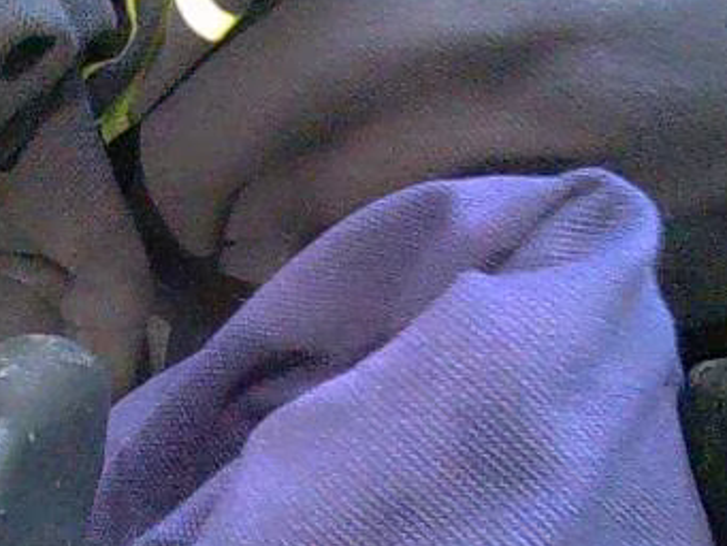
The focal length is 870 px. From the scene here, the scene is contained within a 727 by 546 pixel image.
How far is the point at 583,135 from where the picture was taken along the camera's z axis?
122mm

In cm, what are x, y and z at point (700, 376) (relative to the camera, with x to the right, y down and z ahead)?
(3.8, 1.2, 9.9)

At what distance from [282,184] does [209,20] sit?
0.097 ft

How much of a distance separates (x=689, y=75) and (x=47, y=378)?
0.10m

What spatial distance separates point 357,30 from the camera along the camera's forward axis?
5.18 inches

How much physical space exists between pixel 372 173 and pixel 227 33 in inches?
1.50

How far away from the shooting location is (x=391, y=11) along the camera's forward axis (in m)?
0.13

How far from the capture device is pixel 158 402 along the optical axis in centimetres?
11.6

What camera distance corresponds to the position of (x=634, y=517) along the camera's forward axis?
0.09 metres

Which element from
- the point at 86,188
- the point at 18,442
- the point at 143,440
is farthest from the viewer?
the point at 86,188

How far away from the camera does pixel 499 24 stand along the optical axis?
12.6 centimetres

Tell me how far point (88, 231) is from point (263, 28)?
1.88 inches

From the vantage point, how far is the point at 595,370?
0.270 ft

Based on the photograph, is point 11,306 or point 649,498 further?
point 11,306

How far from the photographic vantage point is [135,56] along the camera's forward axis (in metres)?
0.15

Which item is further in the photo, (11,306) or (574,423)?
(11,306)

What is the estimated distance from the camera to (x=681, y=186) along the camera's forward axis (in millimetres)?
125

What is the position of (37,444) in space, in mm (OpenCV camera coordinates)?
(-29, 15, 75)

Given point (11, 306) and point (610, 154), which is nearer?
point (610, 154)

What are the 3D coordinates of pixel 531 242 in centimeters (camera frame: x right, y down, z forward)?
(1.8, -0.3, 9.5)

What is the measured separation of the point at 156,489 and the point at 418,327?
48mm

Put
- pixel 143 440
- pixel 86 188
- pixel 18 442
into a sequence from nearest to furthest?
pixel 18 442 < pixel 143 440 < pixel 86 188
